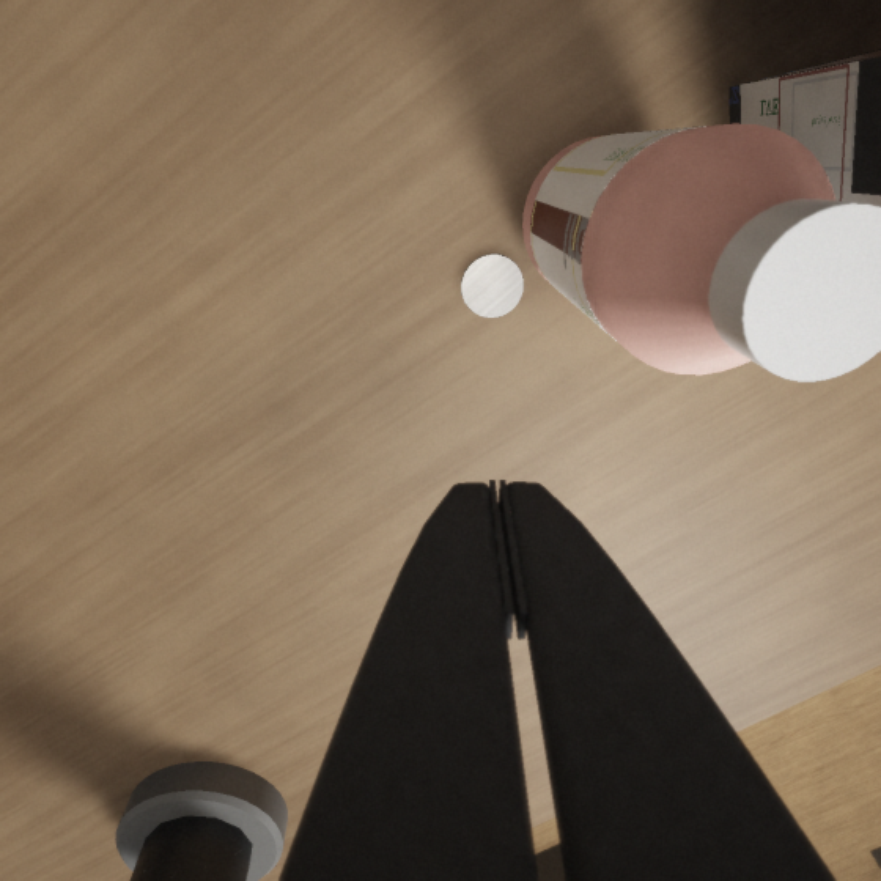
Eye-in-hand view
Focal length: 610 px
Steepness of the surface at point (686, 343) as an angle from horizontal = 61°
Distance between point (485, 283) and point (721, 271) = 12.9 cm
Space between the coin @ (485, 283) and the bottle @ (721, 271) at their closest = 0.5 cm
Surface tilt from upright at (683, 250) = 29°
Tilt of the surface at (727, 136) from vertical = 29°
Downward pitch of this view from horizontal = 65°
